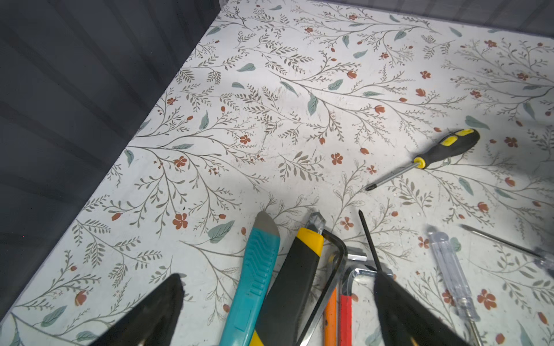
Give me the side offset to the black-handled screwdriver at (460, 141), measured from the fingertips. Tell me briefly.

About 8.9 in right.

What's the remaining forward stroke to the handle at (275, 332)? Tell me briefly.

Around 1.3 in to go.

Does the TCP fall short of the black-handled screwdriver at (460, 141) after 11 in along its heading? True or false?

False.

